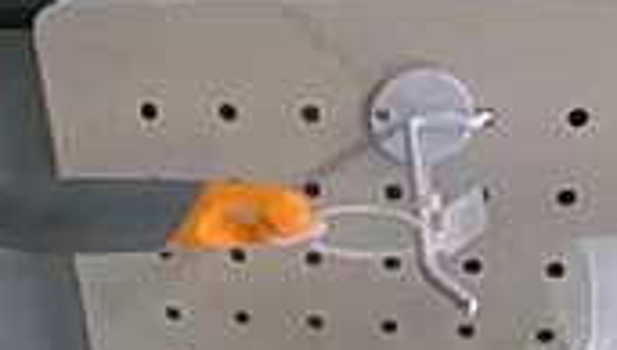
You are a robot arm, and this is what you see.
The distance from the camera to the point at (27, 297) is 35.9 centimetres.
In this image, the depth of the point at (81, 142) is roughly 28.5 centimetres.
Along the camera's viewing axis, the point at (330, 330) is 30.8 centimetres out.
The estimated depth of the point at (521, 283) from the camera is 29.0 centimetres.
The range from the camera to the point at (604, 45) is 25.1 centimetres.
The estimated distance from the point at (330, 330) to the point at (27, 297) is 15.1 centimetres.
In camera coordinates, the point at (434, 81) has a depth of 25.8 centimetres.
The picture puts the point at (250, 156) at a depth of 28.0 centimetres.
